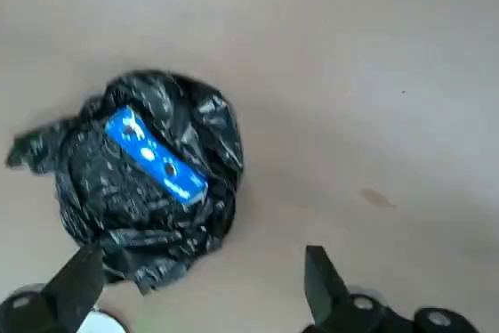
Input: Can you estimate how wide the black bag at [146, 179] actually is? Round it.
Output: 37 cm
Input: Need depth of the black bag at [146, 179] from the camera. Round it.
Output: 61 cm
